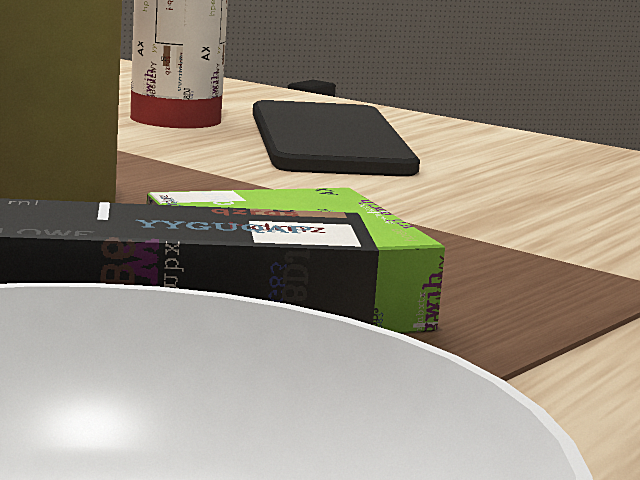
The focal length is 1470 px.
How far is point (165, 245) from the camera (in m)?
0.38
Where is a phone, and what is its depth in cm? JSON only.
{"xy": [332, 139], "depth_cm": 70.4}
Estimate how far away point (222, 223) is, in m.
0.40
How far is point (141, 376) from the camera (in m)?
0.34
